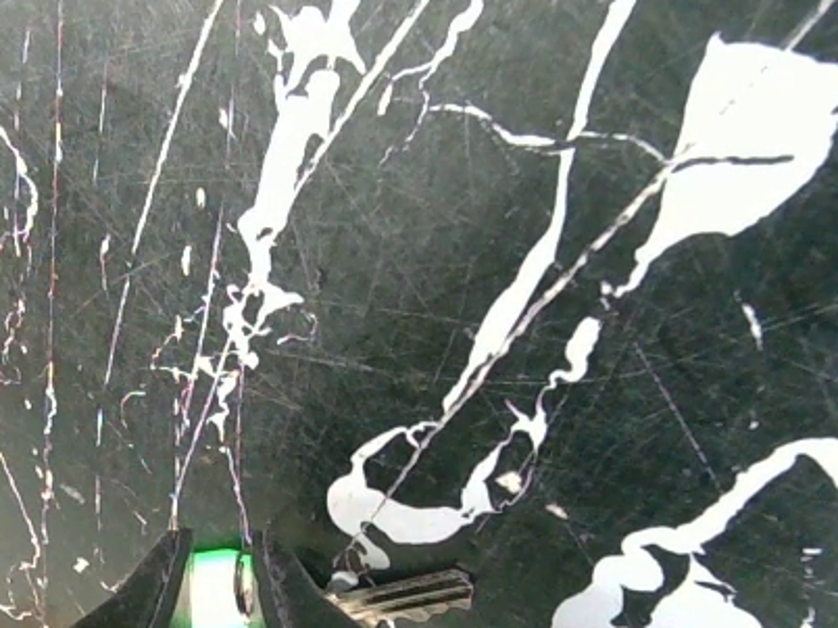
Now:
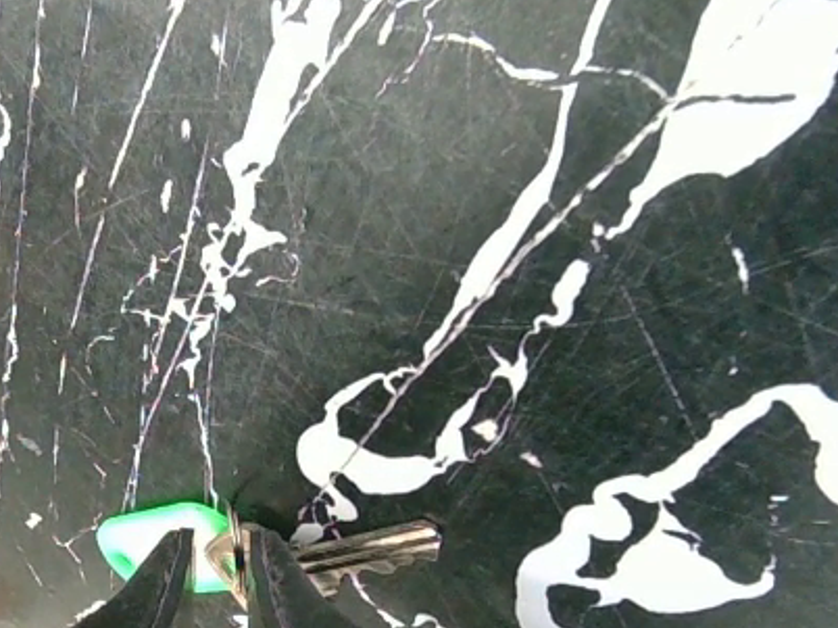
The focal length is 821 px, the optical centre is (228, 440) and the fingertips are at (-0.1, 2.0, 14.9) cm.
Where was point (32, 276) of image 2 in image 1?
[65, 335]
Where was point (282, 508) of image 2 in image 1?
[316, 556]
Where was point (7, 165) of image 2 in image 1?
[37, 233]
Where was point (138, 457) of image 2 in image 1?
[176, 506]
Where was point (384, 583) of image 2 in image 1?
out of view
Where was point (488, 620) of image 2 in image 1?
out of view
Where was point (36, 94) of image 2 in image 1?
[59, 167]
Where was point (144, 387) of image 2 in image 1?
[177, 439]
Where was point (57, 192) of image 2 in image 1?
[84, 258]
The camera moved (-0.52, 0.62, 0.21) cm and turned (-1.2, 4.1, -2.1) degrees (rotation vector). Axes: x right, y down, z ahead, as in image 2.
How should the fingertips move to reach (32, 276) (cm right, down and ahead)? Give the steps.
In image 1: (65, 335)
Lens distortion: small
Without the rotation = (65, 335) rotated by (1.2, -4.1, 2.1) degrees = (7, 308)
Disparity in y = 308 - 276 = 32 px
Pixels from centre = 308 - 440 = -132 px
Depth = (focal length · move down - pixels from centre · move ahead) / disparity = (821 · 0.62 - (-132) · 0.21) / 32 = (509.02 - (-27.72)) / 32 = 536.74 / 32 = 16.8 cm
Right of the camera = (x - centre x) · depth / focal length = (32 - 228) · 16.8 / 821 = -4.0 cm
Down from the camera = (y - centre y) · depth / focal length = (276 - 440) · 16.8 / 821 = -3.4 cm
From the fingertips = (right, down, depth) - fingertips = (-4.0, -3.4, 16.8) - (-0.1, 2.0, 14.9) = (-3.9, -5.4, 1.9) cm
Is that point where the fingertips would close? no
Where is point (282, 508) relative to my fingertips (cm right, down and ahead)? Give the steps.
In image 1: (316, 556)
Lens distortion: small
Without the rotation = (316, 556) rotated by (1.2, -4.1, 2.1) degrees = (253, 540)
Disparity in y = 540 - 508 = 32 px
Pixels from centre = 540 - 440 = 100 px
Depth = (focal length · move down - pixels from centre · move ahead) / disparity = (821 · 0.62 - 100 · 0.21) / 32 = (509.02 - 21) / 32 = 488.02 / 32 = 15.3 cm
Right of the camera = (x - centre x) · depth / focal length = (282 - 228) · 15.3 / 821 = 1.0 cm
Down from the camera = (y - centre y) · depth / focal length = (508 - 440) · 15.3 / 821 = 1.3 cm
From the fingertips = (right, down, depth) - fingertips = (1.0, 1.3, 15.3) - (-0.1, 2.0, 14.9) = (1.1, -0.7, 0.4) cm
Is that point where the fingertips would close? maybe
